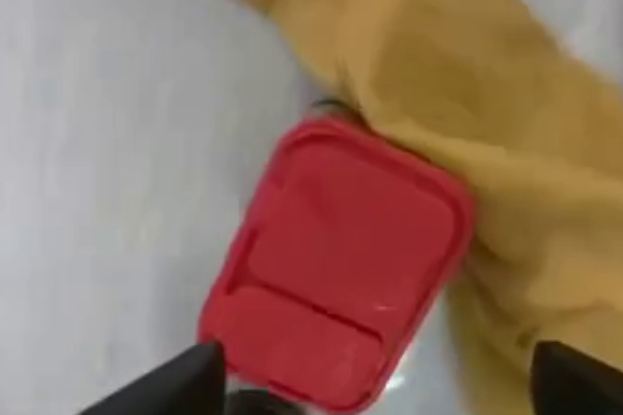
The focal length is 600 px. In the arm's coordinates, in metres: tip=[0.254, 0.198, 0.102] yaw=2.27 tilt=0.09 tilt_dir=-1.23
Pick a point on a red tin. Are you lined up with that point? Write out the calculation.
Red tin: at (337, 263)
Where the gripper would land: (386, 326)
Offset right in the image ≈ -0.010 m
Offset up in the image ≈ 0.014 m
Image right, in the arm's axes = (cos(yaw), sin(yaw)) = (cos(2.27), sin(2.27)) = (-0.644, 0.765)
Image up, in the arm's axes = (-sin(yaw), cos(yaw)) = (-0.765, -0.644)
Move = offset right · image right + offset up · image up = -0.010 · (-0.644, 0.765) + 0.014 · (-0.765, -0.644) = (-0.004, -0.017) m
New position = tip + move = (0.254, 0.198) + (-0.004, -0.017) = (0.250, 0.181) m
Length of the move = √((-0.004)² + (-0.017)²) = 0.017 m
Lined up (within 0.02 m)? 0.017 < 0.02, so yes
